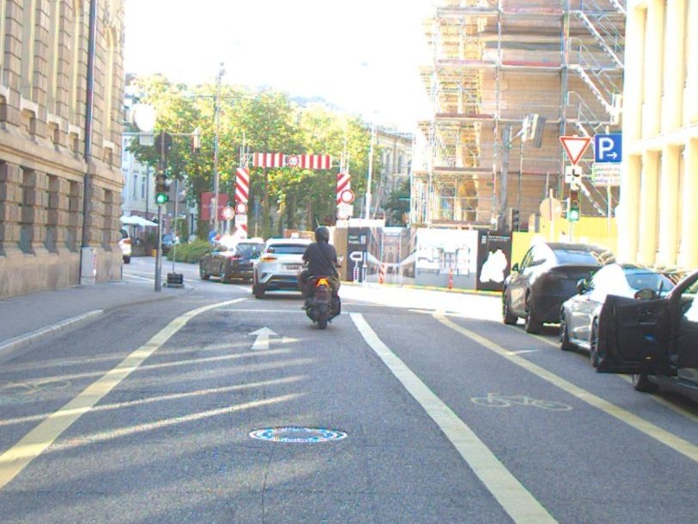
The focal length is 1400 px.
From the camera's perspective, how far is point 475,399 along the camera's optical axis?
13.9m

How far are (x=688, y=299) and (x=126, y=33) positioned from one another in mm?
33489

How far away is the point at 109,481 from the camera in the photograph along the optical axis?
8.88 metres

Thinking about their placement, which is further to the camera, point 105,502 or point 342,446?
point 342,446

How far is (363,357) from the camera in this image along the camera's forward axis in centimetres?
1850

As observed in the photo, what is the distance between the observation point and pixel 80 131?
37.2 m

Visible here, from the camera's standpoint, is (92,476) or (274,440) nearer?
(92,476)

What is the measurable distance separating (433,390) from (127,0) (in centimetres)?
3048

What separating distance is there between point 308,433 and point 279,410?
1350 millimetres

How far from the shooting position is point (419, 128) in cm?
5888

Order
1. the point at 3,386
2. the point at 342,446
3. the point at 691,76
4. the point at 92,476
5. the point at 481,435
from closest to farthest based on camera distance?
the point at 92,476 < the point at 342,446 < the point at 481,435 < the point at 3,386 < the point at 691,76

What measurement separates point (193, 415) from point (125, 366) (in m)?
4.63

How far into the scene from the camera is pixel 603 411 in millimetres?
13505

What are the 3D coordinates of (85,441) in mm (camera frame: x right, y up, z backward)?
(-2006, -1298, -10580)

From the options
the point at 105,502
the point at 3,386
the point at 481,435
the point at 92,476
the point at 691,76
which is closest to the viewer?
the point at 105,502

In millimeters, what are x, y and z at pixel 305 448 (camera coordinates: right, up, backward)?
(-318, -1302, -10278)

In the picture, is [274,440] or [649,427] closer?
[274,440]

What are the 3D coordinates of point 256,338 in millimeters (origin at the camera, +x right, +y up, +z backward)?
(-1432, -1118, -21512)

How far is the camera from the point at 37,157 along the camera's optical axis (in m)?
30.9

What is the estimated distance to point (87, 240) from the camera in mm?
39004

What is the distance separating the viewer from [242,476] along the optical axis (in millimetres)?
9130

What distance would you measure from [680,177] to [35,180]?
49.5 ft

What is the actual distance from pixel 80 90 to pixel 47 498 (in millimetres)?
30951
